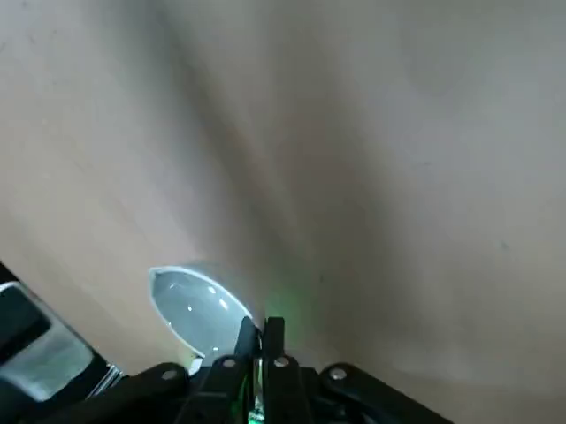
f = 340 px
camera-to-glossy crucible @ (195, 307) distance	6.9in
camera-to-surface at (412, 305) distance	15.0in
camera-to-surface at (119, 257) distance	23.9in
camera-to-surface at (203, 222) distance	17.6in
